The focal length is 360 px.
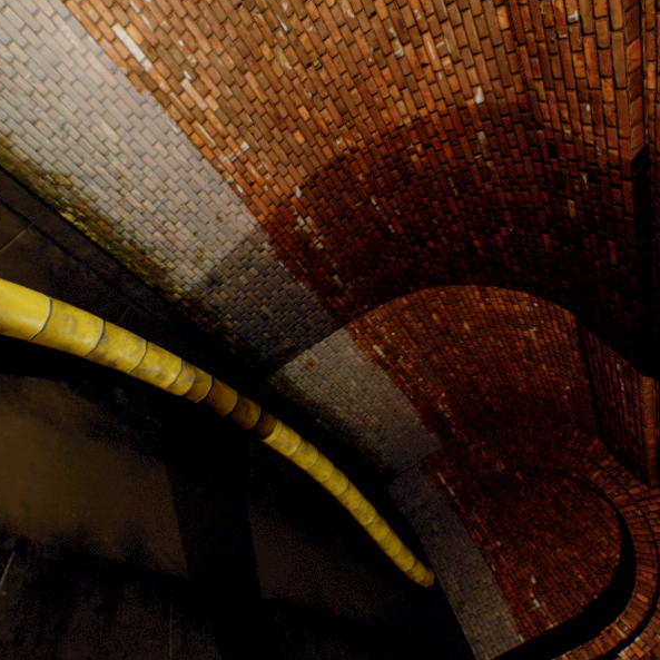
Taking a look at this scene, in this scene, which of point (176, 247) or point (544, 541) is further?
point (544, 541)

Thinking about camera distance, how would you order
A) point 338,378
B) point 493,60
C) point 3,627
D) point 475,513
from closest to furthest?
point 3,627 → point 493,60 → point 338,378 → point 475,513

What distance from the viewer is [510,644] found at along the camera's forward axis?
625 centimetres

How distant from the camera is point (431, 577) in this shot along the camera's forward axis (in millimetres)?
7326

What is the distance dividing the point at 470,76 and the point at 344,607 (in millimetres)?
6512

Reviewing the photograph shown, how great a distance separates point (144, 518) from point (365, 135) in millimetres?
4508

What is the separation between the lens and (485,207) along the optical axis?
4144 millimetres

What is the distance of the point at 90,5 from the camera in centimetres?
319

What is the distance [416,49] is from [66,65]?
323 cm

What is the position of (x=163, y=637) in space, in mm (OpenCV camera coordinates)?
(-1251, 2302, 2566)

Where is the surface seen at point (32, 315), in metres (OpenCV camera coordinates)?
(-2.37, -0.11, 2.79)

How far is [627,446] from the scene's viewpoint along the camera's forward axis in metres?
5.65

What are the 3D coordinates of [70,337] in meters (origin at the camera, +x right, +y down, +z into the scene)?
(-2.27, 0.07, 3.06)

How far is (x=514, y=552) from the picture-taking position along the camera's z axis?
7047 mm

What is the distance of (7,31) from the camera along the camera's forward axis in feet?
10.3

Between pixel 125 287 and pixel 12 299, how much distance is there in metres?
1.84

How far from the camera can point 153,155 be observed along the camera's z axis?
3.91 meters

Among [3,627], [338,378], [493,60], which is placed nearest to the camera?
[3,627]

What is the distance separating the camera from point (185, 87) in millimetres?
3659

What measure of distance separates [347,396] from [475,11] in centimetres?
546

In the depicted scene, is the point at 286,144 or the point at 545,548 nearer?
the point at 286,144

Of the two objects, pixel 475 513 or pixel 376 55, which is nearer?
pixel 376 55

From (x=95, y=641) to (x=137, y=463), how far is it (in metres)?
1.58
